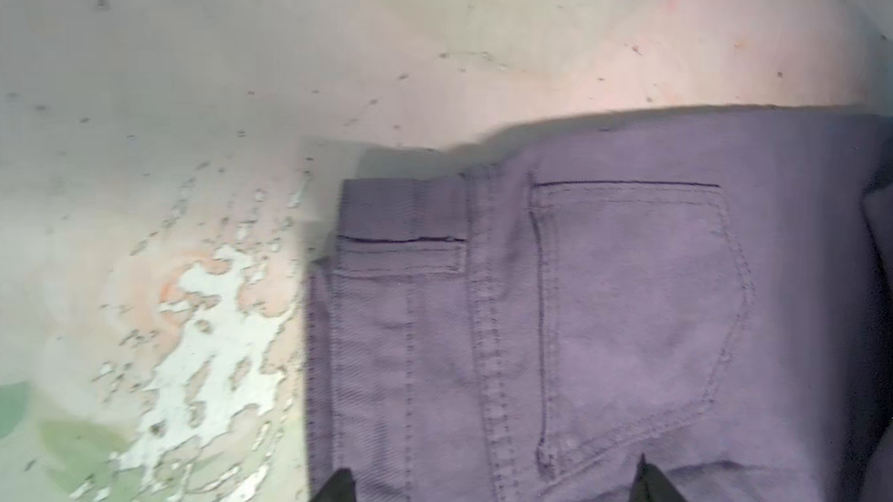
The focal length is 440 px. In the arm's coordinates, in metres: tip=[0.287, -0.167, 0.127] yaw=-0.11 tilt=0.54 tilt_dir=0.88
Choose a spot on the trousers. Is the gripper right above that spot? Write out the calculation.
Trousers: pixel (396, 379)
Spot straight below the gripper: (421, 346)
Gap right in the picture ≈ -0.010 m
Gap up in the picture ≈ -0.011 m
Picture right, in the arm's axes = (cos(yaw), sin(yaw)) = (cos(-0.11), sin(-0.11)) = (0.994, -0.110)
Picture up, in the arm's axes = (-sin(yaw), cos(yaw)) = (0.110, 0.994)
Move = gap right · picture right + gap up · picture up = -0.010 · (0.994, -0.110) + (-0.011) · (0.110, 0.994) = (-0.011, -0.010) m
Goal = tip + move = (0.287, -0.167) + (-0.011, -0.010) = (0.276, -0.177) m
Length of the move = √((-0.011)² + (-0.010)²) = 0.015 m
Lined up (within 0.02 m)? 0.015 < 0.02, so yes
